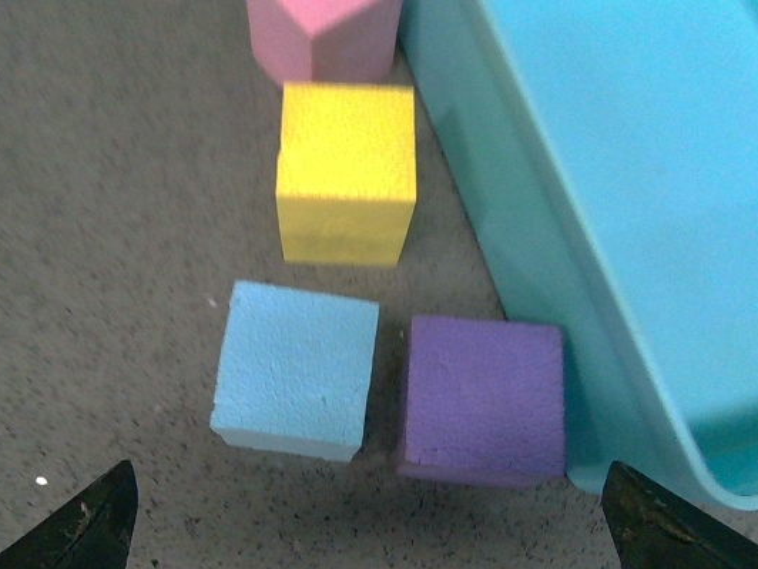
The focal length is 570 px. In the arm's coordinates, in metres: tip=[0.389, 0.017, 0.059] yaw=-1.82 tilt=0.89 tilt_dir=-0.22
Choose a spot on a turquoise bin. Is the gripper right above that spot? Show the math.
Turquoise bin: at (601, 127)
Where the gripper would land: (336, 529)
Gap right in the image ~ 0.148 m
Gap up in the image ~ 0.216 m
Image right, in the arm's axes = (cos(yaw), sin(yaw)) = (cos(-1.82), sin(-1.82)) = (-0.247, -0.969)
Image up, in the arm's axes = (-sin(yaw), cos(yaw)) = (0.969, -0.247)
Move = gap right * image right + gap up * image up = 0.148 * (-0.247, -0.969) + 0.216 * (0.969, -0.247) = (0.173, -0.197) m
Target = tip + move = (0.389, 0.017) + (0.173, -0.197) = (0.562, -0.180) m
Distance to move = sqrt(0.173**2 + (-0.197)**2) = 0.262 m
Lined up (within 0.02 m)? 0.262 >= 0.02, so no
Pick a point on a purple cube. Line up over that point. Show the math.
Purple cube: at (485, 412)
Where the gripper would land: (336, 529)
Gap right in the image ~ 0.053 m
Gap up in the image ~ 0.038 m
Image right, in the arm's axes = (cos(yaw), sin(yaw)) = (cos(-1.82), sin(-1.82)) = (-0.247, -0.969)
Image up, in the arm's axes = (-sin(yaw), cos(yaw)) = (0.969, -0.247)
Move = gap right * image right + gap up * image up = 0.053 * (-0.247, -0.969) + 0.038 * (0.969, -0.247) = (0.024, -0.061) m
Target = tip + move = (0.389, 0.017) + (0.024, -0.061) = (0.413, -0.044) m
Distance to move = sqrt(0.024**2 + (-0.061)**2) = 0.066 m
Lined up already (within 0.02 m)? 0.066 >= 0.02, so no
